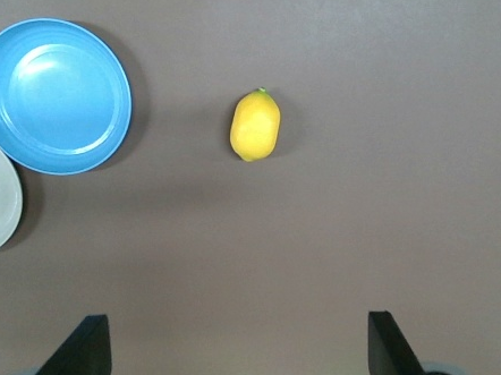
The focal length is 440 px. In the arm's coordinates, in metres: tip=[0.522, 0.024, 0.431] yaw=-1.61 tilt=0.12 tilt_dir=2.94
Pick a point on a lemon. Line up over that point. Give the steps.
Lemon: pixel (256, 126)
Where the gripper would land: (262, 138)
Offset right in the picture ≈ -0.007 m
Offset up in the picture ≈ 0.015 m
Picture right, in the arm's axes = (cos(yaw), sin(yaw)) = (cos(-1.61), sin(-1.61)) = (-0.039, -0.999)
Picture up, in the arm's axes = (-sin(yaw), cos(yaw)) = (0.999, -0.039)
Move = offset right × picture right + offset up × picture up = -0.007 × (-0.039, -0.999) + 0.015 × (0.999, -0.039) = (0.015, 0.006) m
Target = tip + move = (0.522, 0.024) + (0.015, 0.006) = (0.537, 0.030) m
Distance to move = √(0.015² + 0.006²) = 0.016 m
Already lined up (within 0.02 m)? 0.016 < 0.02, so yes
